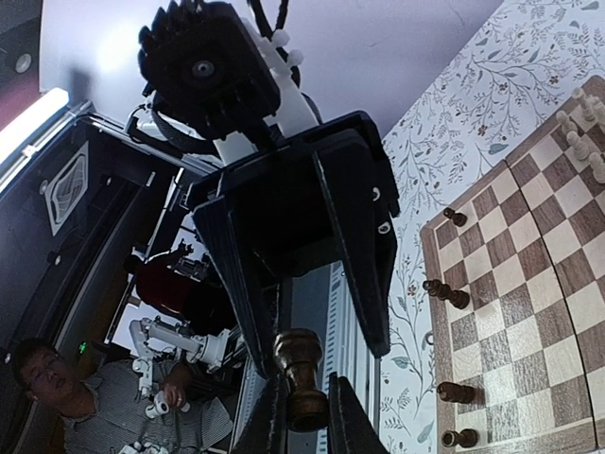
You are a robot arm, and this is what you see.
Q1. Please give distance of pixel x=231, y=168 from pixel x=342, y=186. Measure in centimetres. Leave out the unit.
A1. 6.3

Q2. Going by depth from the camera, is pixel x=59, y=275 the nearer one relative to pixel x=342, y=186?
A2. Nope.

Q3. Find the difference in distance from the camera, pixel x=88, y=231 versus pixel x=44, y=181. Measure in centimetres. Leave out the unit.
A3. 110.7

